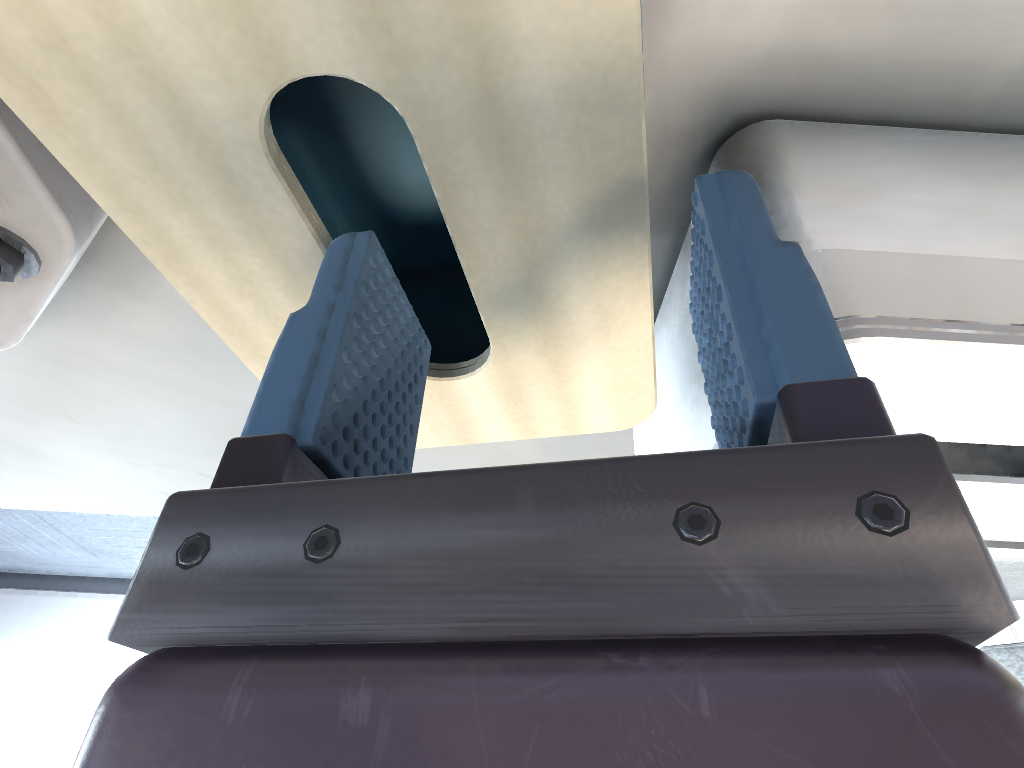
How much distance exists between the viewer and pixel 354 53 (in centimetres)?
11.1

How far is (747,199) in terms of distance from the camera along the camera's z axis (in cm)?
10.0

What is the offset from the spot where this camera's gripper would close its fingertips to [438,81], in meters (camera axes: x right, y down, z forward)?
(-0.021, -0.035, -0.015)

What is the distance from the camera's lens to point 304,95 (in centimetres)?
20.7

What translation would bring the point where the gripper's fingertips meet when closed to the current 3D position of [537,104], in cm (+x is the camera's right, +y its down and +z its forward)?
(-0.2, -3.2, -1.2)

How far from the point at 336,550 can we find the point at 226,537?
16 millimetres

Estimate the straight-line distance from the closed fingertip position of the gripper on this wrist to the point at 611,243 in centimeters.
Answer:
2.6

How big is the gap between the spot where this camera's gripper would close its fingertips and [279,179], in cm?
6.4

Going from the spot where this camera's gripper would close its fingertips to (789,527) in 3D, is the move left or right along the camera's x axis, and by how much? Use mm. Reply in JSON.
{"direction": "right", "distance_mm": 21}

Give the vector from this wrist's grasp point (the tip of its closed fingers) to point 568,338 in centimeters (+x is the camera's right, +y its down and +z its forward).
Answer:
(1.0, 1.1, 4.4)

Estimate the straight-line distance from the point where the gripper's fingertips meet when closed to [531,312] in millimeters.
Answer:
36

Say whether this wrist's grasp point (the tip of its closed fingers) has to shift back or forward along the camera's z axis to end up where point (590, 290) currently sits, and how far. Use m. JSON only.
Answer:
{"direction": "forward", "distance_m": 0.028}

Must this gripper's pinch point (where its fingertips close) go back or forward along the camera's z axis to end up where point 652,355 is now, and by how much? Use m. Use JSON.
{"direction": "forward", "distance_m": 0.049}

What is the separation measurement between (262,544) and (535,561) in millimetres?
34

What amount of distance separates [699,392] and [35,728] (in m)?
3.611

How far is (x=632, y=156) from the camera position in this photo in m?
0.126

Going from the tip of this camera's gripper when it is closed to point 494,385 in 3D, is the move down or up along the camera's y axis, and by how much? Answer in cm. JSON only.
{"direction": "down", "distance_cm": 2.5}

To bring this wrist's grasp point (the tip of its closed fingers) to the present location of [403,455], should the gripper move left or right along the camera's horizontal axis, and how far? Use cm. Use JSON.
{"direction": "left", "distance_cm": 2.9}

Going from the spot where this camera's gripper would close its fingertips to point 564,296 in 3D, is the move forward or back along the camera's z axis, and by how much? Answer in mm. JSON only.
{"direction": "forward", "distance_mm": 30}

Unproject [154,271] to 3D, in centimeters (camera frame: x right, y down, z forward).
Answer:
(-17.3, -5.5, 28.3)
